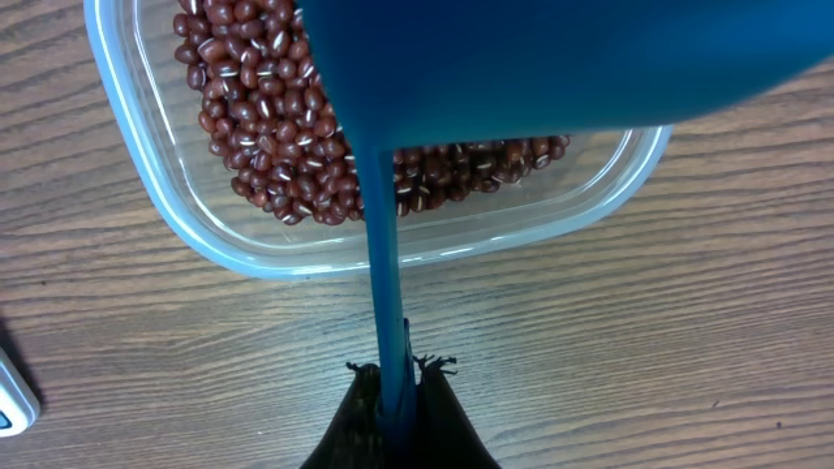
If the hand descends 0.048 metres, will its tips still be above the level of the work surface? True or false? True.
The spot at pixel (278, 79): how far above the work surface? 0.058 metres.
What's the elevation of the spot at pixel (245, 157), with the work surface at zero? 0.049 metres.
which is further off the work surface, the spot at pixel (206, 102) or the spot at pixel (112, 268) The spot at pixel (206, 102).
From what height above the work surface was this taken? 0.198 metres.
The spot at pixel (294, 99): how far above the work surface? 0.059 metres.
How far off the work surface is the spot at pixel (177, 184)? 0.070 metres.
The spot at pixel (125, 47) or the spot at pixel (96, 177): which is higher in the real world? The spot at pixel (125, 47).
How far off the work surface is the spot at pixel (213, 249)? 0.074 metres.
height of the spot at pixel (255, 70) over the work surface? 0.059 metres.
